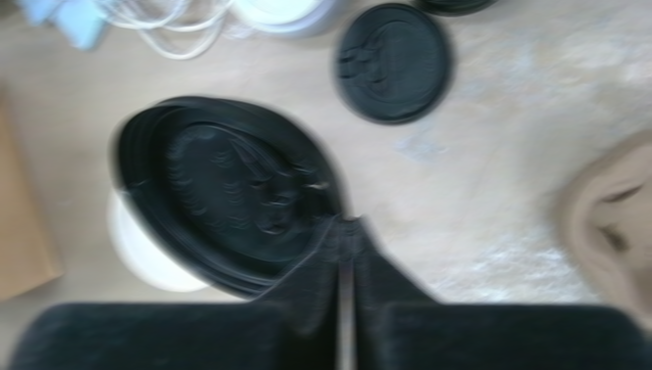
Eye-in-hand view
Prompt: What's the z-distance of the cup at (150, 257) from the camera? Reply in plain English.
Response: That's 30.0 centimetres.

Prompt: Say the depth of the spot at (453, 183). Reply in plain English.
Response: It's roughly 34.0 centimetres from the lens.

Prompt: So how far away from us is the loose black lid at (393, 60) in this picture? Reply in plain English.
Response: 32.2 centimetres.

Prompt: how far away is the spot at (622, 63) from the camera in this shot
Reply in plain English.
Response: 29.5 centimetres or so.

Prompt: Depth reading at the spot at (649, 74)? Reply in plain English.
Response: Roughly 29.1 centimetres.

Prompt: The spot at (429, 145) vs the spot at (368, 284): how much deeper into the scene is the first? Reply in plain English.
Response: My estimate is 25.2 centimetres.

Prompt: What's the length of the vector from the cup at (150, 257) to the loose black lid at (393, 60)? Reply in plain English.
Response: I'd say 21.7 centimetres.

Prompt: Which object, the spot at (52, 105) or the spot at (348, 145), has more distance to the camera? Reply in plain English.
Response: I think the spot at (52, 105).

